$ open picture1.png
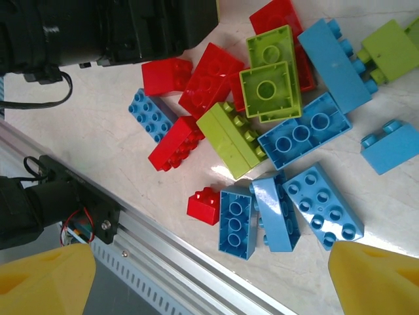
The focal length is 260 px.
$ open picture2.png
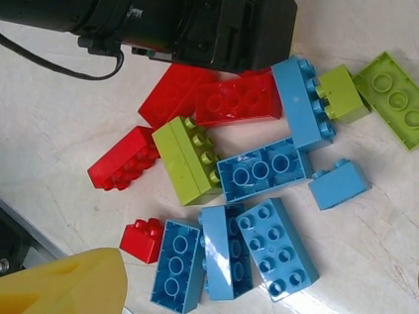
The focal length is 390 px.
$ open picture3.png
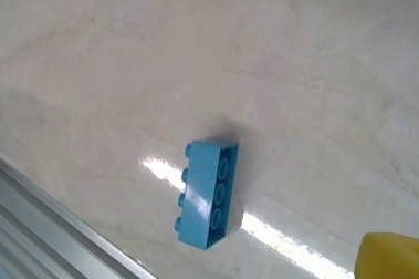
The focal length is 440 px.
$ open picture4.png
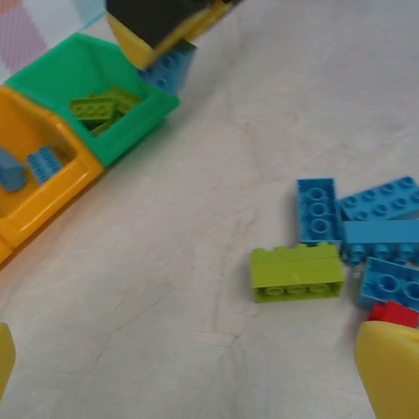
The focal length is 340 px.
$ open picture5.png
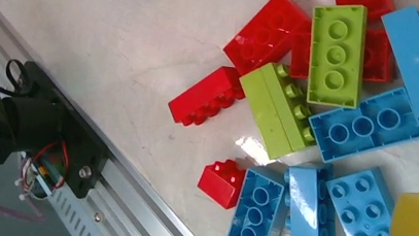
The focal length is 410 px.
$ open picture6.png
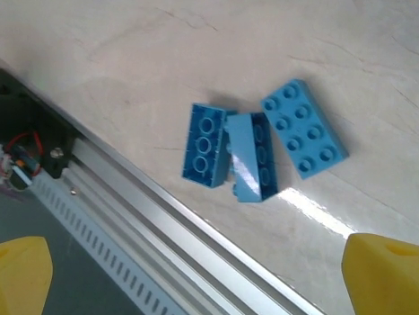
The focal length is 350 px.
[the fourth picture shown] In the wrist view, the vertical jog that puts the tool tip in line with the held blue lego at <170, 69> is 0.057 m up.
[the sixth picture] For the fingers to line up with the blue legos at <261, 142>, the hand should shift 0.050 m to the right.
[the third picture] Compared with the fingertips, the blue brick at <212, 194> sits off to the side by 0.038 m to the right.
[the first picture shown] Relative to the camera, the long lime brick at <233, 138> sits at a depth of 0.218 m.
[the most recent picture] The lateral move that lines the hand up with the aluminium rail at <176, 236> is 0.015 m to the left.
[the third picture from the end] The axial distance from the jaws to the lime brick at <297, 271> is 0.134 m.
